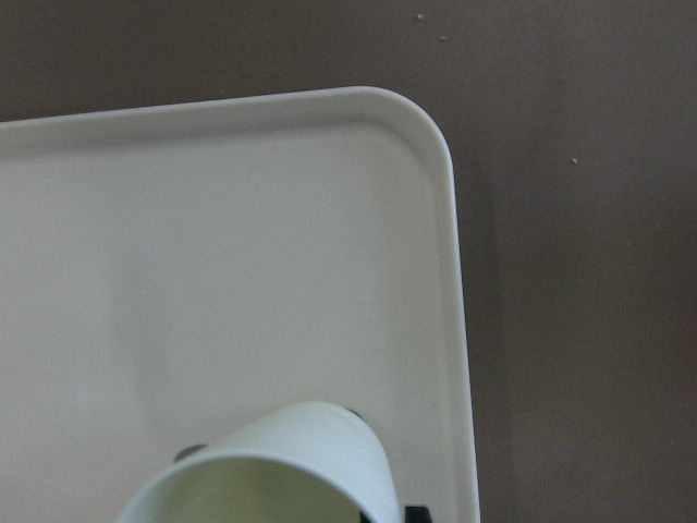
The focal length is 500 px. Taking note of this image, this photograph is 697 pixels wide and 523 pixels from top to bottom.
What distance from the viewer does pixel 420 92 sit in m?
0.200

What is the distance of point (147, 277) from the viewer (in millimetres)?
206

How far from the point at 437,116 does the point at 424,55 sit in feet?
0.082

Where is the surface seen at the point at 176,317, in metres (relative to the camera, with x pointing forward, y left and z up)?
(0.205, 0.070, -0.023)

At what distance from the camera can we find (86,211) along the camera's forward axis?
0.683 ft

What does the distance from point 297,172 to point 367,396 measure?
0.093 metres

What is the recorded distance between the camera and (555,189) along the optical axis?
0.195 meters

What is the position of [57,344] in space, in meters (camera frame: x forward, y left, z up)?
(0.208, 0.121, -0.035)

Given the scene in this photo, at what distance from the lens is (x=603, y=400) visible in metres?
0.193

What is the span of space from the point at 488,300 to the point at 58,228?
0.584 ft

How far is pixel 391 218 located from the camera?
19.9 centimetres

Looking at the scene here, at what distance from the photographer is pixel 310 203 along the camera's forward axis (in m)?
0.201

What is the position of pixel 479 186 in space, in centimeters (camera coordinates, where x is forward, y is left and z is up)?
(19.8, -5.1, 2.9)

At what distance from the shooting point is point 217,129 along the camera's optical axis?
0.203 metres

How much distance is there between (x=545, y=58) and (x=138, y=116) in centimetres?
16.3

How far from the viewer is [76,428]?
8.16 inches

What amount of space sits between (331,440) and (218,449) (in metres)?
0.043
